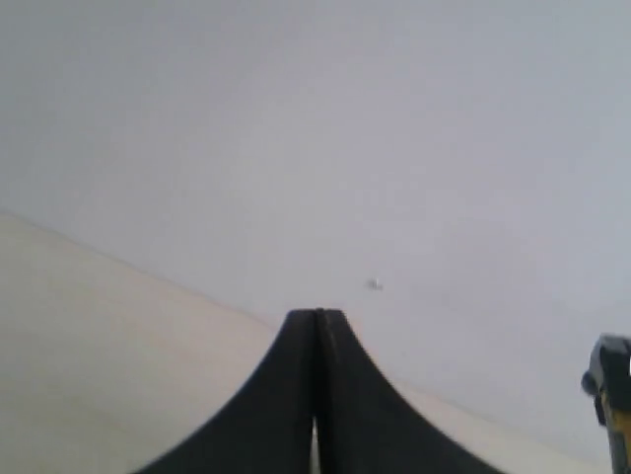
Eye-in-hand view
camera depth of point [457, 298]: 0.672 meters.
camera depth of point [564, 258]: 0.649 meters.
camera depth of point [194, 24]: 0.574 meters.
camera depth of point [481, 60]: 0.579 meters.
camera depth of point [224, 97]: 0.596 meters.
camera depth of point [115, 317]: 0.565 meters.
